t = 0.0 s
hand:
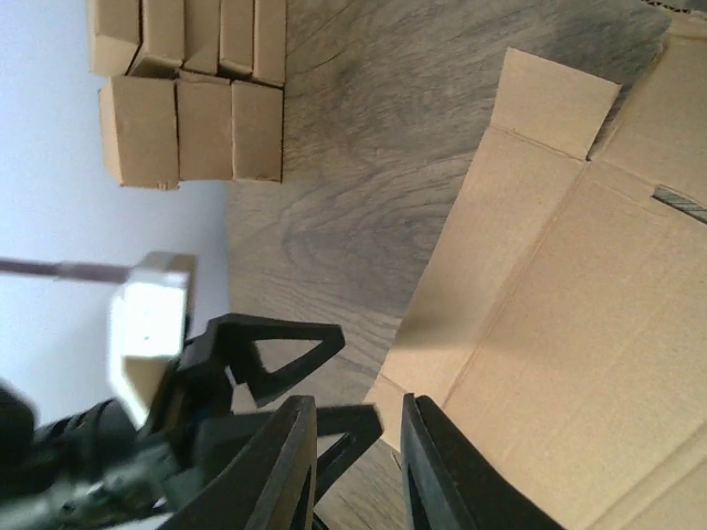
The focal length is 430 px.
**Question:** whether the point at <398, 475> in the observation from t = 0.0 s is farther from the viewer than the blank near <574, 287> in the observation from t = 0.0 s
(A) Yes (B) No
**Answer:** A

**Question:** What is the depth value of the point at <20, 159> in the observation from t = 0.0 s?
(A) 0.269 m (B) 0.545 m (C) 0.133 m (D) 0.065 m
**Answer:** B

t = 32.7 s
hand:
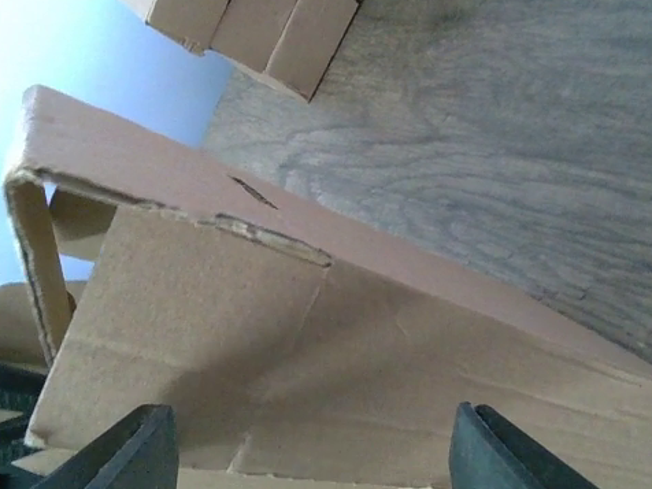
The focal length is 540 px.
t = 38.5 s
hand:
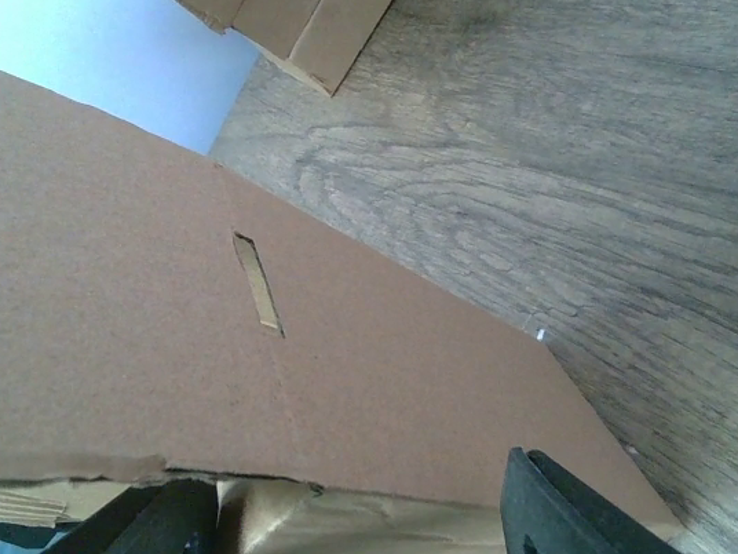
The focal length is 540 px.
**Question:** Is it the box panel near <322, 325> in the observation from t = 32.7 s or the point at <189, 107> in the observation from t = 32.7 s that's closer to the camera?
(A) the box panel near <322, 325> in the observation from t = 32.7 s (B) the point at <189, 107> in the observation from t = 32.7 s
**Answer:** A

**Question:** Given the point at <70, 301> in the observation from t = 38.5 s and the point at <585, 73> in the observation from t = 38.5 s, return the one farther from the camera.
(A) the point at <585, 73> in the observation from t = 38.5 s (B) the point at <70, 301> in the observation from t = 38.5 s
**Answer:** A

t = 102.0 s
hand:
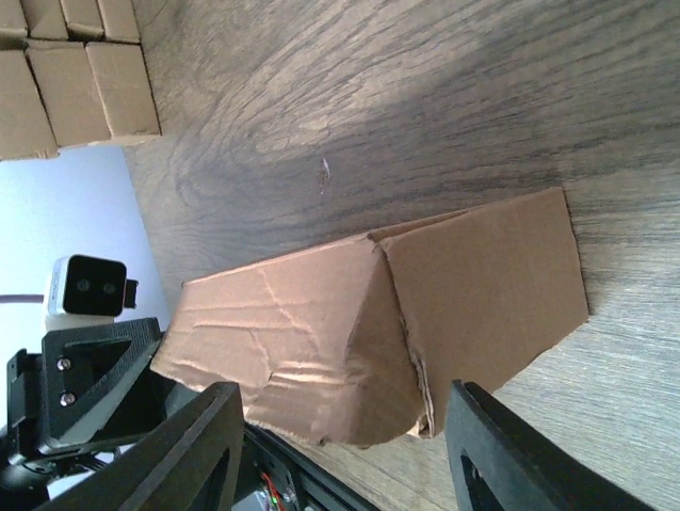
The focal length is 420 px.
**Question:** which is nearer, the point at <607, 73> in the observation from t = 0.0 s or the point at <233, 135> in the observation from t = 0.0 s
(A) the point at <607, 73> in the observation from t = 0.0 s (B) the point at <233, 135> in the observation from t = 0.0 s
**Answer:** A

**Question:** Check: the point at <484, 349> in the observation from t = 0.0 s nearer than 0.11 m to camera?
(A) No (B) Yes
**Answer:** A

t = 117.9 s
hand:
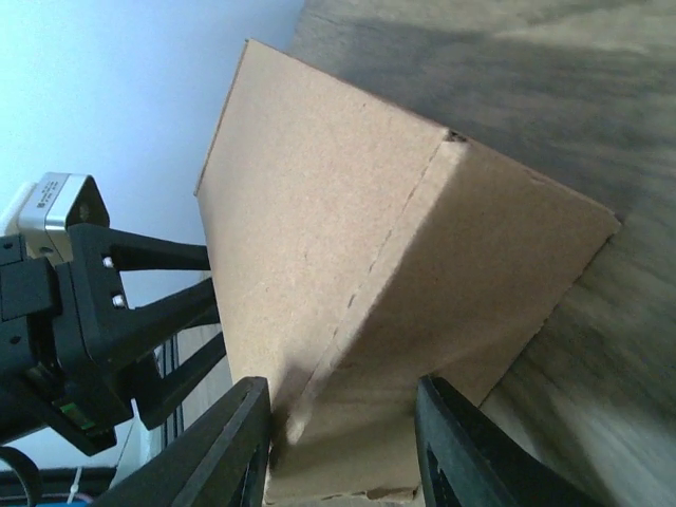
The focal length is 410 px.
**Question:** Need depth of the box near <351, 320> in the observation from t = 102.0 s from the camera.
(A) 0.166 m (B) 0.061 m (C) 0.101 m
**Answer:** C

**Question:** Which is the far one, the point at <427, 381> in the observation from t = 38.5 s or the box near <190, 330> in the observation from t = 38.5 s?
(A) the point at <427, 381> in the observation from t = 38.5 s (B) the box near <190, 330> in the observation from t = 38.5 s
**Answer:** A

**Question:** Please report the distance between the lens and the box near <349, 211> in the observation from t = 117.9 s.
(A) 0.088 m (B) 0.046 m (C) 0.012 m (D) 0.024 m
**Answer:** A

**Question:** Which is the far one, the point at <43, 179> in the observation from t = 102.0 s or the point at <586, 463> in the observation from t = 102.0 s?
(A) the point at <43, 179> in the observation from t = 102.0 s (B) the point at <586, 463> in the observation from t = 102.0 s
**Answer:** A

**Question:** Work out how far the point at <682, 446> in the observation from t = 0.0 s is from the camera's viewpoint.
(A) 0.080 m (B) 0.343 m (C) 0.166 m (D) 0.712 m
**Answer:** C

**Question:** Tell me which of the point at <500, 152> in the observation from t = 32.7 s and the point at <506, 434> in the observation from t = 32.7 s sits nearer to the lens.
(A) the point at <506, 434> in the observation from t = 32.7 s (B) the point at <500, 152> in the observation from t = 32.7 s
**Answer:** A

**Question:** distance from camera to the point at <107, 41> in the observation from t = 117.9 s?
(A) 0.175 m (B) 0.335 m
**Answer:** B

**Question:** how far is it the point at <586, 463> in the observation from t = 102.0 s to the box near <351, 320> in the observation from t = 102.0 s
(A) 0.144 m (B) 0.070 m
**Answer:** A

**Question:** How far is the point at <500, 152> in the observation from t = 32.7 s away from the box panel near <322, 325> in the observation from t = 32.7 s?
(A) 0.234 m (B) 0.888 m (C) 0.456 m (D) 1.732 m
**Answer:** A

